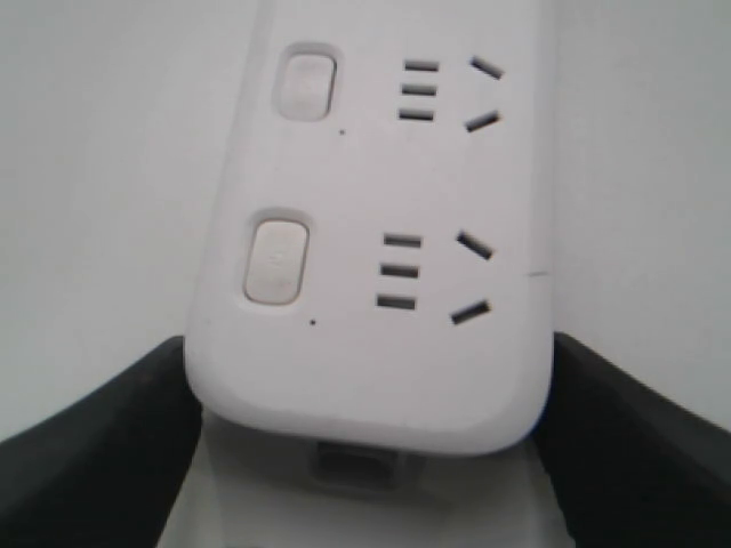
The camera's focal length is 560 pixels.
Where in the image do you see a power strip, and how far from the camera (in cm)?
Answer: [377, 228], 10 cm
